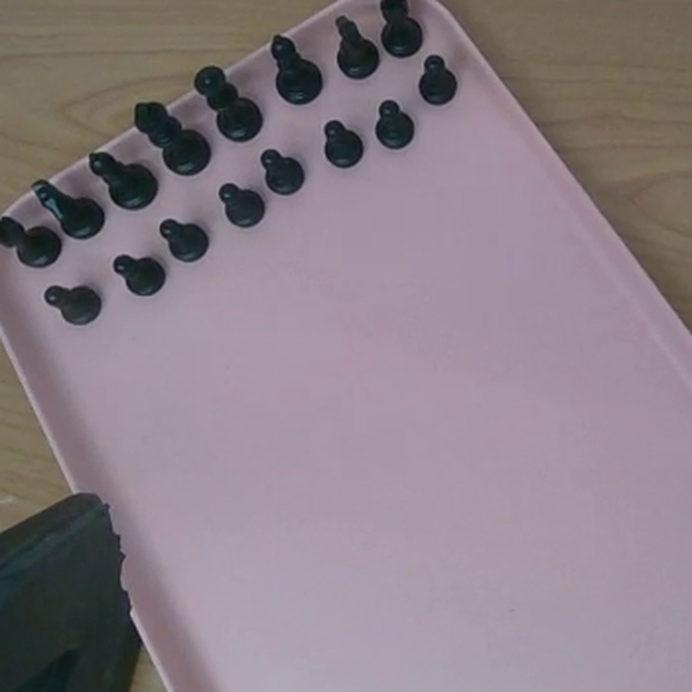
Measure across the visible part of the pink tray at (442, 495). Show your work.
Physical size ≈ 22.2 cm
Edge pixels: (138, 621), (659, 294)
Apparent size = sqrt((659 - 138)^2 + (621 - 294)^2) = 615 px
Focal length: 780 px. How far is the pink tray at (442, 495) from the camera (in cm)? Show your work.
Distance from the camera = focal length * physical size / apparent size = 780 * 22.2 / 615 = 28.2 cm
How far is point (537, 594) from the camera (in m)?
0.27
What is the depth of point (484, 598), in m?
0.27
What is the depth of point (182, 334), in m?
0.30
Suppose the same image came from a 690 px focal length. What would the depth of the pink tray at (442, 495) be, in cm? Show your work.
Distance from the camera = focal length * physical size / apparent size = 690 * 22.2 / 615 = 24.9 cm
